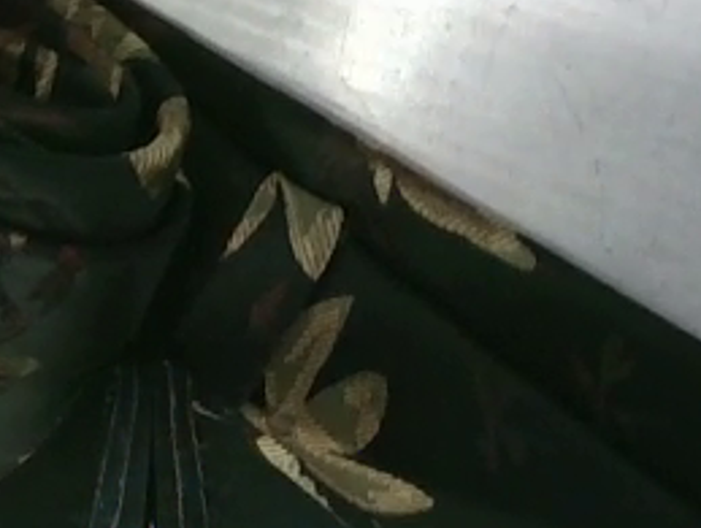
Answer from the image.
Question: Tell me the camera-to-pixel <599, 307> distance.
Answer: 14.6 centimeters.

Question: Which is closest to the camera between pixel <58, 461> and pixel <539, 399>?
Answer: Pixel <58, 461>.

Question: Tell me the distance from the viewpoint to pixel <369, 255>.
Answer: 15.0 centimeters.

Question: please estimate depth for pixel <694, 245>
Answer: 14.1 centimeters.

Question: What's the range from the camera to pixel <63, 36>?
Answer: 14.2 centimeters.

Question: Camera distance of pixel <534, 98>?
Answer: 13.9 centimeters.

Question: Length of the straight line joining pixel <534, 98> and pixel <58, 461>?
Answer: 7.6 centimeters.

